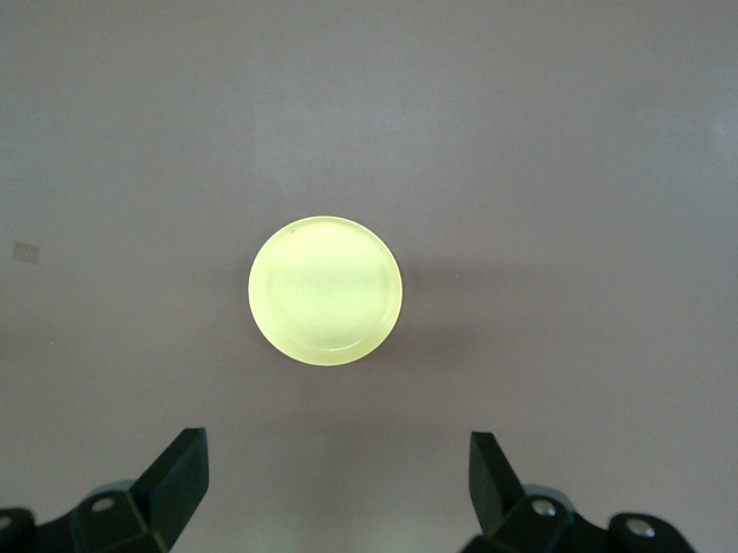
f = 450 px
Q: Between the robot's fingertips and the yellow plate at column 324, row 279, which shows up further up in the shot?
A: the yellow plate at column 324, row 279
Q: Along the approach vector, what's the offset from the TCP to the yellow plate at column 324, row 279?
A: 394mm
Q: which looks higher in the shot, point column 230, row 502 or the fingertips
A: the fingertips
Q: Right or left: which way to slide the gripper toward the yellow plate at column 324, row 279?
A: left
